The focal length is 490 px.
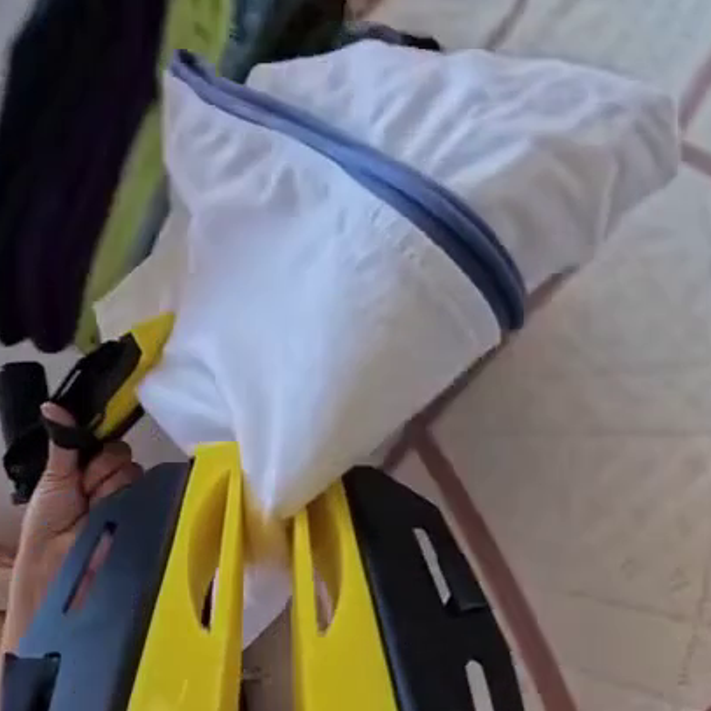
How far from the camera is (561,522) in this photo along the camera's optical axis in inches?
9.76

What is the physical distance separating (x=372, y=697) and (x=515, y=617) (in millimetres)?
222

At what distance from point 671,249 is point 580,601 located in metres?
0.20

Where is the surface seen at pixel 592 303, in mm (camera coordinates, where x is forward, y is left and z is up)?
(291, -144, 38)

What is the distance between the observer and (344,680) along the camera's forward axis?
6.1 centimetres

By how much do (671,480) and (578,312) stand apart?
0.382 ft

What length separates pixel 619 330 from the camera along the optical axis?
0.27 meters

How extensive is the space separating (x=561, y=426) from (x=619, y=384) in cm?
4.1

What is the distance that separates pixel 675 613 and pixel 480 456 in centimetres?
14.9

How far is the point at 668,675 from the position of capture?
0.17 metres

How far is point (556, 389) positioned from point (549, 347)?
1.13 inches

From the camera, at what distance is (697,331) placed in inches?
9.30

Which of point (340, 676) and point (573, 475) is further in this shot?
point (573, 475)

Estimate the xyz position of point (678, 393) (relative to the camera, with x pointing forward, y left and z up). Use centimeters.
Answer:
(23.2, -16.8, -0.8)

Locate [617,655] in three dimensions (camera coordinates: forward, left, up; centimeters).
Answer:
(19.3, -13.6, -13.3)

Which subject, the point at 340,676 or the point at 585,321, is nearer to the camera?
the point at 340,676

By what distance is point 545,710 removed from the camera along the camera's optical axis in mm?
203

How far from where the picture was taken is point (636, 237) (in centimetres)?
28.4

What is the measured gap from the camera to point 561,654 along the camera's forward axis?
213 millimetres

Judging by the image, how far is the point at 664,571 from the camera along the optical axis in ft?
0.65
